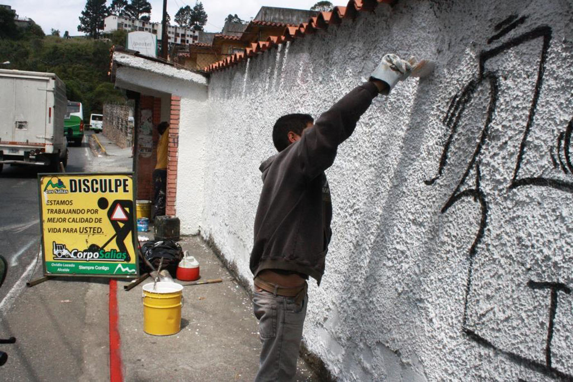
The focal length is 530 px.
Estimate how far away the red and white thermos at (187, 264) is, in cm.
676.2
